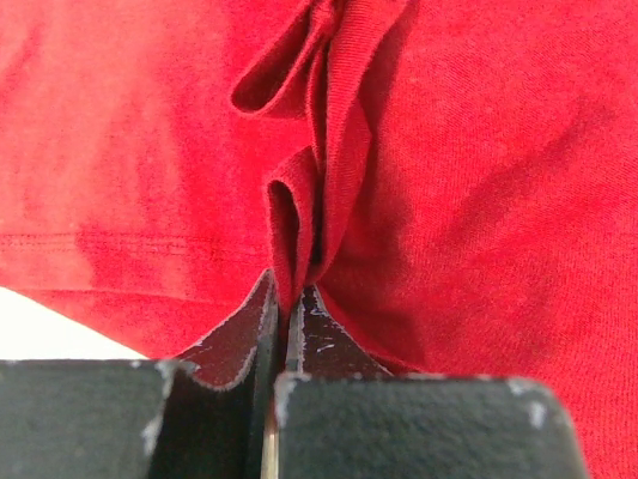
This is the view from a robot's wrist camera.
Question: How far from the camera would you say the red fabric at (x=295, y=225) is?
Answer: around 13.3 centimetres

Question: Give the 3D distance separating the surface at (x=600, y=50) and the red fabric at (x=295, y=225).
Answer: around 11.4 centimetres

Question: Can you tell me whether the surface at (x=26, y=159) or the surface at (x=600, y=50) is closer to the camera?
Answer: the surface at (x=600, y=50)

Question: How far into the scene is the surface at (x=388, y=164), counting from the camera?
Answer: around 16.4 centimetres

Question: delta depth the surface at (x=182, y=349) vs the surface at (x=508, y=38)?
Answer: around 4.6 centimetres

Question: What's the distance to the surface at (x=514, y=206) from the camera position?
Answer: around 15.3 centimetres

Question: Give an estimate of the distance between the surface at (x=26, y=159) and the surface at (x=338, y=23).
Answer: around 16.5 centimetres

